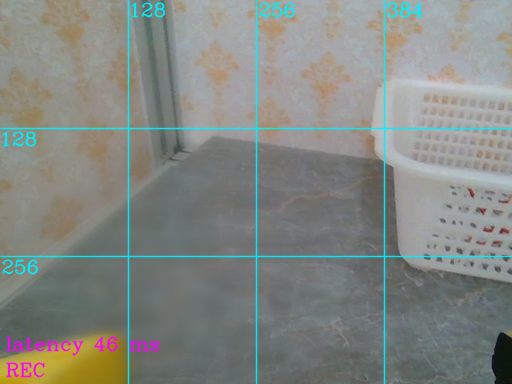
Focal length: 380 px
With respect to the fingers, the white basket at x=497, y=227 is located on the right.
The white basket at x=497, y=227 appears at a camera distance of 249 millimetres.
